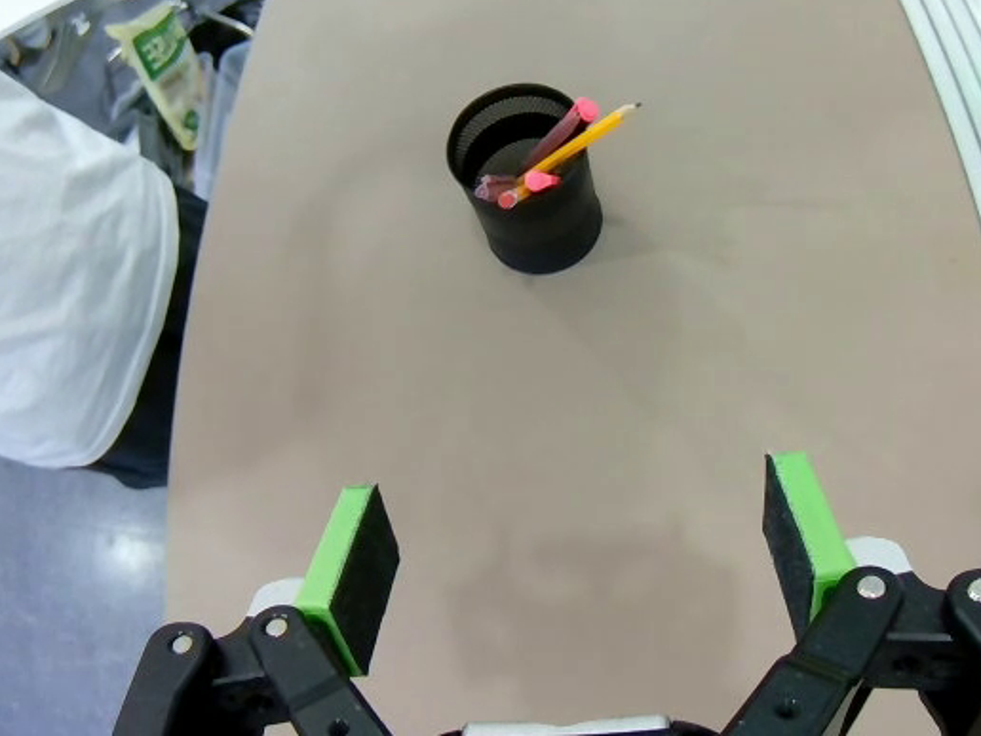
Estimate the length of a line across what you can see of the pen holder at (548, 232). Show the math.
True size ≈ 12.5 cm
Edges: (498, 90), (550, 273)
Size in the image = √((550 − 498)² + (273 − 90)²) = 190 px
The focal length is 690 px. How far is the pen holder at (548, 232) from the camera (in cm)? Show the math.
Distance = focal length × true size ÷ size in the image = 690 × 12.5 ÷ 190 = 45.4 cm
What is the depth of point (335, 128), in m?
0.538
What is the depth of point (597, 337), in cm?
44.2
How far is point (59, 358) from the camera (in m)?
0.510
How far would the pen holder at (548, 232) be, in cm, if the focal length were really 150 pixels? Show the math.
Distance = focal length × true size ÷ size in the image = 150 × 12.5 ÷ 190 = 9.9 cm
